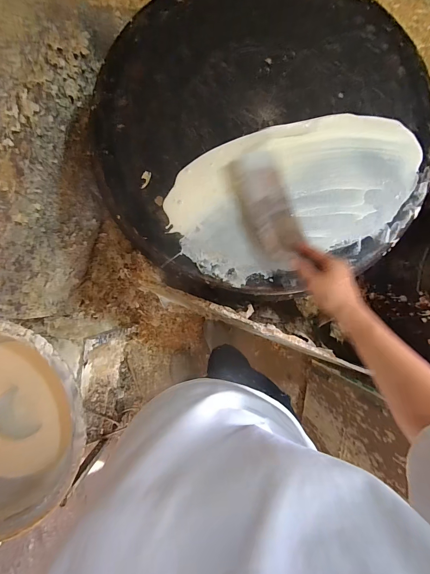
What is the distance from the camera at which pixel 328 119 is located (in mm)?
550

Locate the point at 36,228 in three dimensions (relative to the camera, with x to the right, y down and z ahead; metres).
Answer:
(-0.476, -0.155, 0.776)

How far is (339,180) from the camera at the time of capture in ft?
1.81

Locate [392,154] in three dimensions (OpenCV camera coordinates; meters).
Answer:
(0.312, -0.236, 0.554)

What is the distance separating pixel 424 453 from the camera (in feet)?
0.96

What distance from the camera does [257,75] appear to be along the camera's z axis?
54.2cm

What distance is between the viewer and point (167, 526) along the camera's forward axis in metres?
0.20

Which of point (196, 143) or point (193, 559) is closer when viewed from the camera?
point (193, 559)

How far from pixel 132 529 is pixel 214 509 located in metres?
0.06

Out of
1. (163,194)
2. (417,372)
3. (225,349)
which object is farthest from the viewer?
(225,349)

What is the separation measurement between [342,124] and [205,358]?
0.95 m

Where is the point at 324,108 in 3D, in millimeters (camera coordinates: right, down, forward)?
(194, -321, 550)

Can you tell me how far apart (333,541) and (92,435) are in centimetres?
99.0

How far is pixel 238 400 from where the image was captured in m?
0.42

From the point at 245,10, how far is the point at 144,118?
0.28 metres

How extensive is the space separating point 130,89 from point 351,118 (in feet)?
1.32

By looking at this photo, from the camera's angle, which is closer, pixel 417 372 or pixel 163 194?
pixel 417 372

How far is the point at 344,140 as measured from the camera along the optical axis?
54.8 cm

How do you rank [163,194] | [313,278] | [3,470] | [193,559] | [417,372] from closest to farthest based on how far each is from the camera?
[193,559], [417,372], [313,278], [163,194], [3,470]

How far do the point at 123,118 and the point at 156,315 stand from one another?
2.653 ft

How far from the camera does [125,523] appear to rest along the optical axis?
205 mm

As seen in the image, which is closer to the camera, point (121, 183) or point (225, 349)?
point (121, 183)

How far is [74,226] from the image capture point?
3.220 ft
